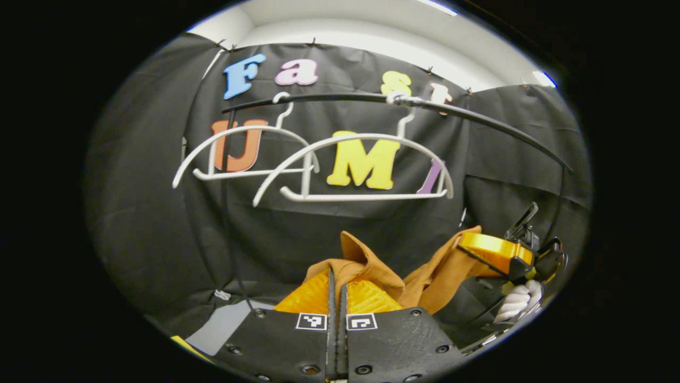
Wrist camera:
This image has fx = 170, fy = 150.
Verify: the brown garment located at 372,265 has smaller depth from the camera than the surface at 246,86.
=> Yes
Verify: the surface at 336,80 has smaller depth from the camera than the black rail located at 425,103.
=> No
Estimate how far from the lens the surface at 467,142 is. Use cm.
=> 76.3 centimetres
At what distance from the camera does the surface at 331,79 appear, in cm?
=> 64.9 centimetres
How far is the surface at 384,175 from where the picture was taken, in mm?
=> 827 millimetres
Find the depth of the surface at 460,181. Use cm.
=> 82.4 centimetres
